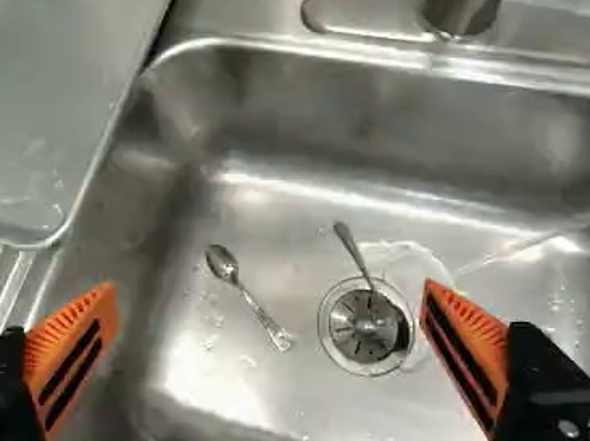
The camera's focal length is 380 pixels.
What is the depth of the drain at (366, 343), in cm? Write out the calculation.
Real size: about 10.3 cm
Opposite edges: (366, 285), (366, 375)
Apparent size = 375 - 285 = 90 px
Depth = focal length * real size / apparent size = 380 * 10.3 / 90 = 43.5 cm
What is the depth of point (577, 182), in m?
0.386
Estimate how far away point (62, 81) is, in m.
0.341
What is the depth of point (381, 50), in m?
0.331
